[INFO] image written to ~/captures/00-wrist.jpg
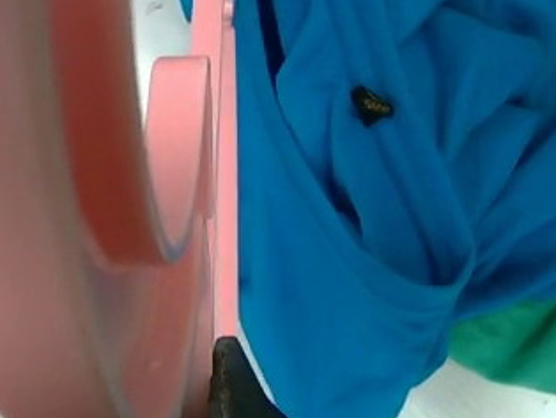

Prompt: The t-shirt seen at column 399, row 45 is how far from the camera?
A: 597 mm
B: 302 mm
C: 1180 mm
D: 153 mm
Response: B

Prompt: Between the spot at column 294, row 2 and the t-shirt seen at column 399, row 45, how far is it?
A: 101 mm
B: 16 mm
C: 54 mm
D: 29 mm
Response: C

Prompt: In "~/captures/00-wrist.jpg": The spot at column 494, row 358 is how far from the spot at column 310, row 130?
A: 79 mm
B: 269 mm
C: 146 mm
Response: C

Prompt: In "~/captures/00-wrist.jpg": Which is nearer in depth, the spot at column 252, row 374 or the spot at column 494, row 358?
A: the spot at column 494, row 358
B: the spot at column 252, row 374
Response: B

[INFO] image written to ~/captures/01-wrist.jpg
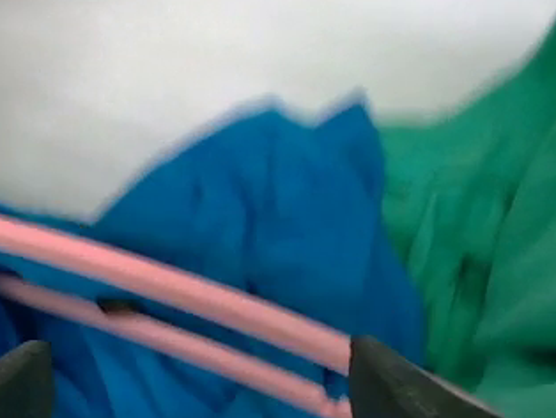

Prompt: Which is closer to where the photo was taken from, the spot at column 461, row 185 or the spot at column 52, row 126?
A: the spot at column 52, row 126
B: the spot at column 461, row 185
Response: B

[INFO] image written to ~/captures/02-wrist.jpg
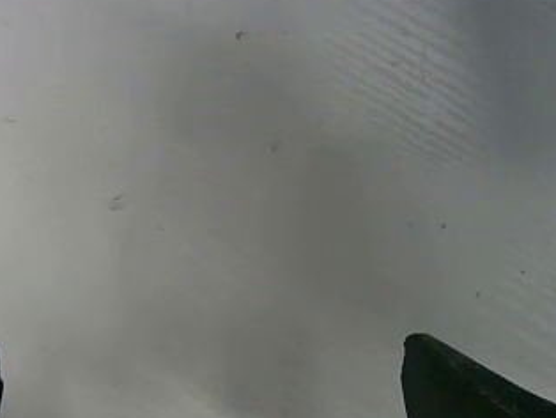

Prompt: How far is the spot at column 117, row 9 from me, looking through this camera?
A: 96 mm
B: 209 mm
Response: B

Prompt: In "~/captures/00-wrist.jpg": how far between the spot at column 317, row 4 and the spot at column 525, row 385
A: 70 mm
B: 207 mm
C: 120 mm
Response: B

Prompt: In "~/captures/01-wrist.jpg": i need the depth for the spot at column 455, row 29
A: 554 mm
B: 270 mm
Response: A

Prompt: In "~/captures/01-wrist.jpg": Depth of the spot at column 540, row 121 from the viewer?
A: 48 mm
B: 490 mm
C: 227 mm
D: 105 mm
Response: B

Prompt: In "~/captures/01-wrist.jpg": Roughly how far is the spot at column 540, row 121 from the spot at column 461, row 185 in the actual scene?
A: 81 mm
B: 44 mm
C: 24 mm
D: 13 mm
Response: A

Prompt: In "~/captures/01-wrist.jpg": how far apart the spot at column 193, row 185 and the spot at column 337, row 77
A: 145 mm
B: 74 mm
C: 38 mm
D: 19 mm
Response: A

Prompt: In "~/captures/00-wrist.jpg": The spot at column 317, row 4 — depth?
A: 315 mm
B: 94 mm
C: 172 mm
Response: A

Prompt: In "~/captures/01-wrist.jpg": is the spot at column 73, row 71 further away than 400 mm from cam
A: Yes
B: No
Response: A

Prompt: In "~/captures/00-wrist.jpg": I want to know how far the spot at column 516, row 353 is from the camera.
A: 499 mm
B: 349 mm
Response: B

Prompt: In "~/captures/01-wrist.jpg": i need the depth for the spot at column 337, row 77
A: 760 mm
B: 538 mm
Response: B

